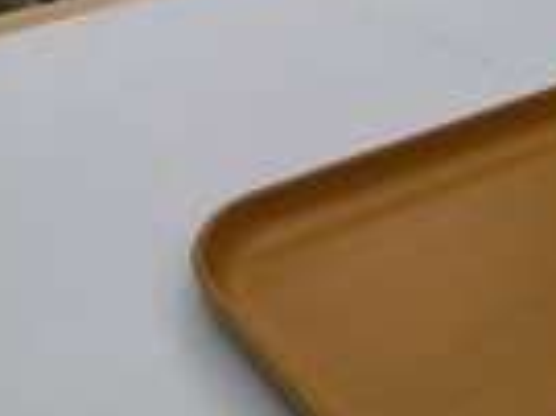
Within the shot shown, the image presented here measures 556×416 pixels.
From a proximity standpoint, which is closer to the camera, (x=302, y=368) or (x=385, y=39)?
(x=302, y=368)

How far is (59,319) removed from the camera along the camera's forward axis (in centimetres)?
24.3

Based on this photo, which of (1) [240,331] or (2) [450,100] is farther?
(2) [450,100]

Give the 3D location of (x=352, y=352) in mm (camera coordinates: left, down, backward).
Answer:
(-17, 35, -224)

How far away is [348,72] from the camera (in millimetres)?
369

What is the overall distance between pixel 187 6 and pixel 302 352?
26.8cm

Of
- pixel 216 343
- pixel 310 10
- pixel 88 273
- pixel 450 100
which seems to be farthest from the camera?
pixel 310 10

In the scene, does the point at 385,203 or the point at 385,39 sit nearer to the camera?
the point at 385,203

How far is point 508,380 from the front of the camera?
0.213 m

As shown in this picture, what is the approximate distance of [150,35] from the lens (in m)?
0.420

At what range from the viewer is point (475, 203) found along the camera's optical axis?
27.7 centimetres

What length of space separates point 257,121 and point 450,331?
135 millimetres

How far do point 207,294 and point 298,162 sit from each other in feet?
0.299

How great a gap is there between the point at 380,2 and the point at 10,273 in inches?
9.60

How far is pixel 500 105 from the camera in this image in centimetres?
33.7

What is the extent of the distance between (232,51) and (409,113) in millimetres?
98

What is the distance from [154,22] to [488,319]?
0.853 feet

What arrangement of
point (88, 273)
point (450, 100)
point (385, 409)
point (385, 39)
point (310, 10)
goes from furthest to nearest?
point (310, 10), point (385, 39), point (450, 100), point (88, 273), point (385, 409)

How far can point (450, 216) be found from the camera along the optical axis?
10.69 inches

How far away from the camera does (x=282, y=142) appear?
0.323m

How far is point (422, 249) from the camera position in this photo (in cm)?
25.9

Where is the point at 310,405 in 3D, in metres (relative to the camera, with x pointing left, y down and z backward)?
(-0.006, 0.043, -0.198)

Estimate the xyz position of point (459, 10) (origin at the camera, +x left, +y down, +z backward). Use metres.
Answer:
(-0.081, -0.090, -0.419)
